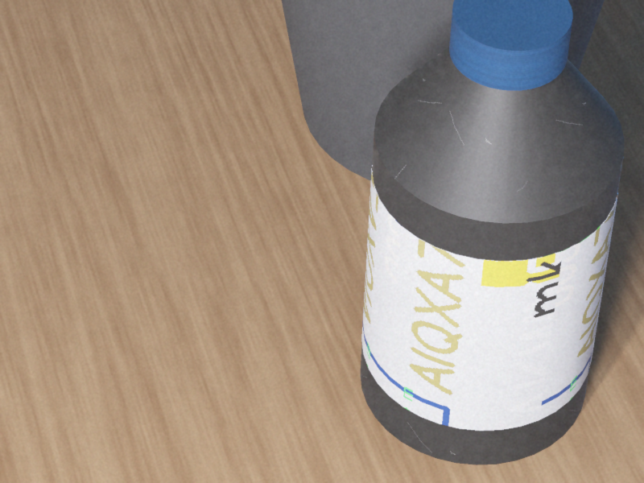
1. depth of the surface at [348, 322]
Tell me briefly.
Roughly 70.6 cm.
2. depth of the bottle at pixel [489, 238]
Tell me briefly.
Roughly 60.5 cm.
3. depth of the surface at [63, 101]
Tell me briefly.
Roughly 77.1 cm.
